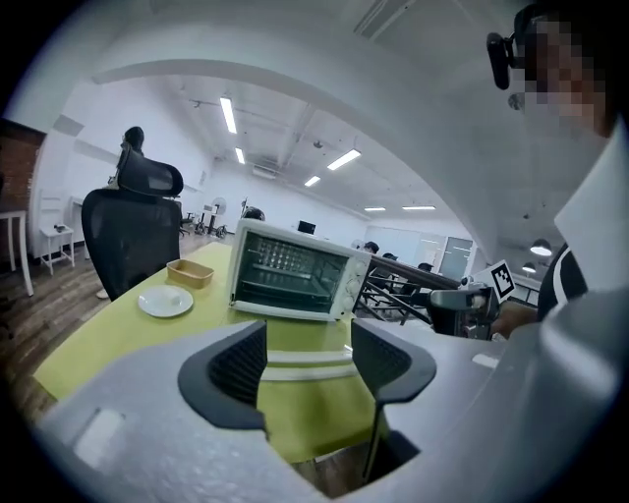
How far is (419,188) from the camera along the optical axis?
3551 millimetres

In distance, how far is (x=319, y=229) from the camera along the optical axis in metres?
5.71

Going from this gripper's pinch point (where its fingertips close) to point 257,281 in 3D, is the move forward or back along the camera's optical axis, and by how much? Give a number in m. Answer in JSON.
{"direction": "forward", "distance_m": 0.345}

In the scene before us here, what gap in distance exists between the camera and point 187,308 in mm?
304

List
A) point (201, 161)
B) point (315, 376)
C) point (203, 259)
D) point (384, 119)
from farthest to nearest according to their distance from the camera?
point (201, 161) > point (384, 119) > point (203, 259) > point (315, 376)

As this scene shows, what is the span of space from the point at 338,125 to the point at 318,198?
323.5cm

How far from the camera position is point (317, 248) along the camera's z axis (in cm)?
42.9

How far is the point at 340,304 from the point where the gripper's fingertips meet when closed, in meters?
0.41

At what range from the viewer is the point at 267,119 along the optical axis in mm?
2768

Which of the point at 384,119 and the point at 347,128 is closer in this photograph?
the point at 384,119

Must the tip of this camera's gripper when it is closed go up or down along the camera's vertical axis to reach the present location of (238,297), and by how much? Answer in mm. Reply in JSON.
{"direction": "down", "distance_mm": 92}

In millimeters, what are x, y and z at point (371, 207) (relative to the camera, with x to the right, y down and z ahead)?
(2329, -1665, 5576)

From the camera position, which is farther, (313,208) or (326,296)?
(313,208)

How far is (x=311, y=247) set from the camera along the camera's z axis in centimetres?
43.0

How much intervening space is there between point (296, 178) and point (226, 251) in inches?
215.96

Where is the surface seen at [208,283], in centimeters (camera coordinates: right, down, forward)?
(-38.7, 12.6, 47.4)

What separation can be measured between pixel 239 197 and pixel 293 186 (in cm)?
216.8

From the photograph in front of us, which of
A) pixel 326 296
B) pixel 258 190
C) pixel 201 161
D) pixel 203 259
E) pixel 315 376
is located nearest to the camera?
pixel 315 376

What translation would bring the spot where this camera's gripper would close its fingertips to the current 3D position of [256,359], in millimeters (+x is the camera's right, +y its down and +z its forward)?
(-43, 13, -36)

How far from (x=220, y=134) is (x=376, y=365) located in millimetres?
5606

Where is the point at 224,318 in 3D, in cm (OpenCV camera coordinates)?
(-24.1, 18.8, 34.4)

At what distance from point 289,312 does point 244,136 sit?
5.16 meters

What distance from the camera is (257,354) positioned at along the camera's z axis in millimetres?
77

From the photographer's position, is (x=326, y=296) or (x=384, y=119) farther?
(x=384, y=119)

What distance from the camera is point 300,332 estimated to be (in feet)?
1.30

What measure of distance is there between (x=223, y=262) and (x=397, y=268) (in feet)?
3.52

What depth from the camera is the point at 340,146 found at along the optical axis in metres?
3.39
